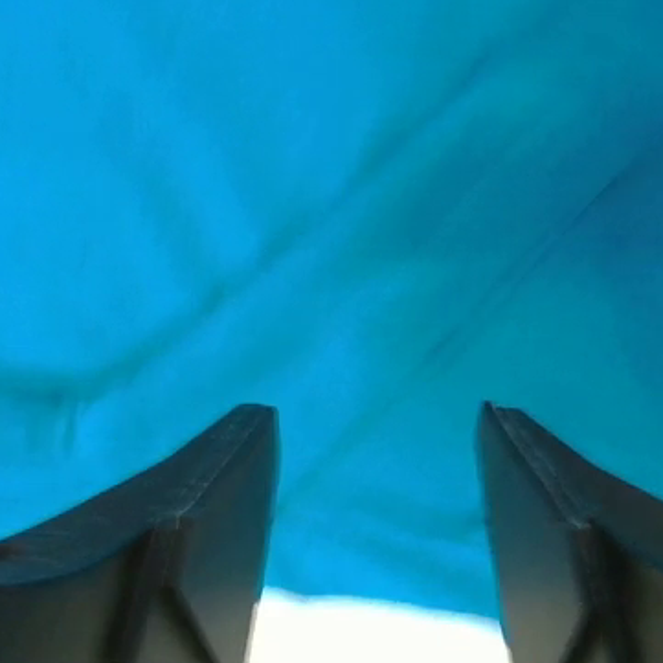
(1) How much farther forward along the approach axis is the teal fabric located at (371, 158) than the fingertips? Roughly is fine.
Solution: 0.08 meters or so.
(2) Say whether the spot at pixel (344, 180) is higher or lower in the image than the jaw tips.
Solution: In the image, the spot at pixel (344, 180) appears higher than the jaw tips.
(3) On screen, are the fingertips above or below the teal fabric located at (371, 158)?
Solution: The fingertips appear below the teal fabric located at (371, 158) in the picture.
